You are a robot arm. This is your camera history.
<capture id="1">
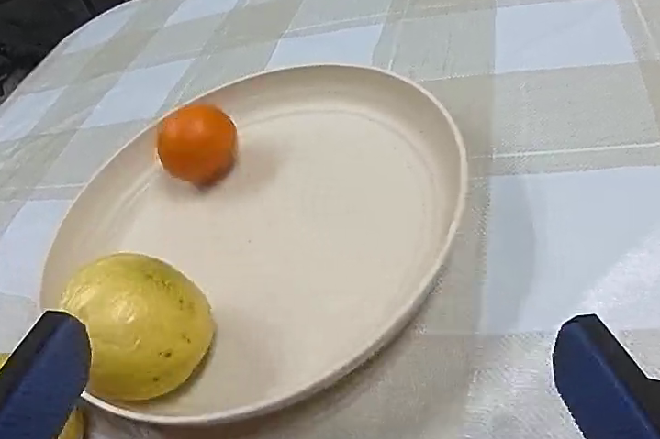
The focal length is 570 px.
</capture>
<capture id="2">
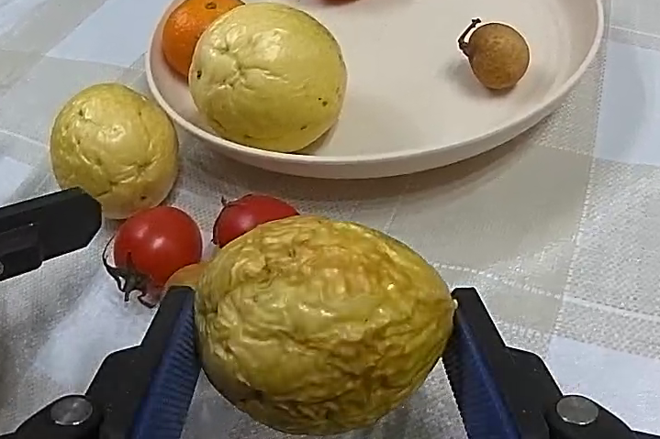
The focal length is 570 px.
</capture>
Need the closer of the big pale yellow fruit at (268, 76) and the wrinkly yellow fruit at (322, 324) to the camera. The wrinkly yellow fruit, it seems.
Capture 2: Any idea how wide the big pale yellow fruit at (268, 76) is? 2.1 inches
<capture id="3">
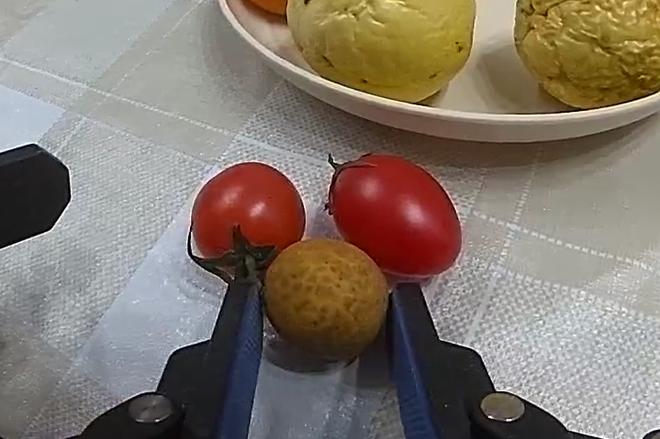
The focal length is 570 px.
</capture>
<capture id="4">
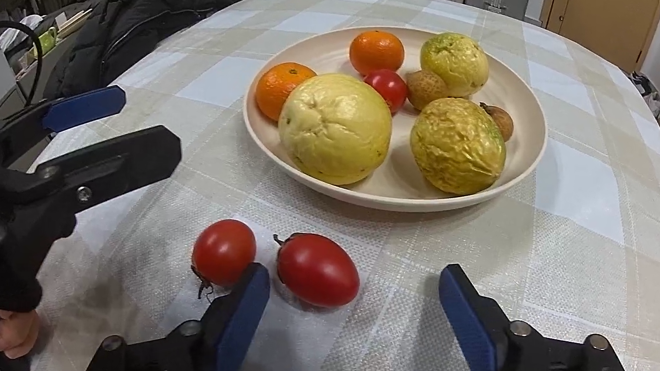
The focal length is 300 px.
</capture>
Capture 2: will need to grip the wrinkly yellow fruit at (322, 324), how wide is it About 1.9 inches across.
